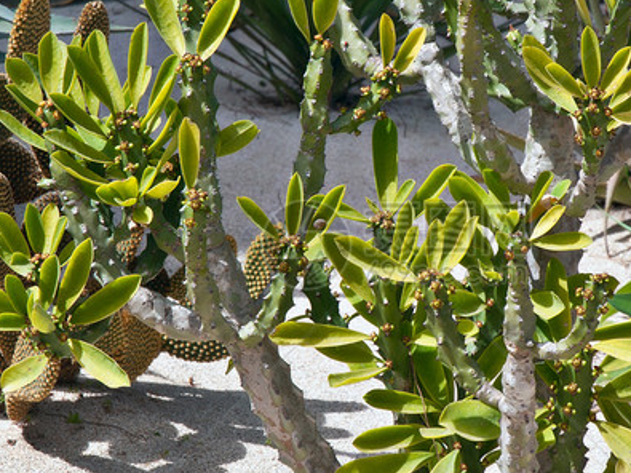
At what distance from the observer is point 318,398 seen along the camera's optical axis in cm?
275

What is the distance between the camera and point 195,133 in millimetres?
1479

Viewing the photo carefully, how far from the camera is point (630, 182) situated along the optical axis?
11.2 ft

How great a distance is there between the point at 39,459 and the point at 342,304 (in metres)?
0.98

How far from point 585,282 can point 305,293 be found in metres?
0.39

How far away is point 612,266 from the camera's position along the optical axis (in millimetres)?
3301

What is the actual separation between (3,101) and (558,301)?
60.2 inches

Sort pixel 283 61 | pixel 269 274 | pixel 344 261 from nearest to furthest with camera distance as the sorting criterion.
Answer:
pixel 344 261, pixel 269 274, pixel 283 61

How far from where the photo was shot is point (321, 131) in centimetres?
158

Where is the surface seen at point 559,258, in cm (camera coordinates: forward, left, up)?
(167, -33, -3)

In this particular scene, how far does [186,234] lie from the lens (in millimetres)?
1528

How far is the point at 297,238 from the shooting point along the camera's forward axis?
5.14 feet

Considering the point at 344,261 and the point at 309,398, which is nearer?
the point at 344,261

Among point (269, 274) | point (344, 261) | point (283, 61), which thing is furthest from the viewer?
point (283, 61)

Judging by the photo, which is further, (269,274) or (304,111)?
(269,274)

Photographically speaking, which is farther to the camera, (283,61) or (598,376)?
(283,61)

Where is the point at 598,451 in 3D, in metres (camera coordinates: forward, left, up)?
(2.52, -0.57, -0.43)

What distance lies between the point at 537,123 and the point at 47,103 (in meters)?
0.63

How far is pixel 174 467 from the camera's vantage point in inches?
94.4

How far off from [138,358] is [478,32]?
1312 mm

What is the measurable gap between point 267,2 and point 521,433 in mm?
2802

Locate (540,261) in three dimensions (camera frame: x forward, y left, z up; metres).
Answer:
(1.66, -0.30, -0.03)

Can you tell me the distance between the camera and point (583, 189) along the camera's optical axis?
58.0 inches
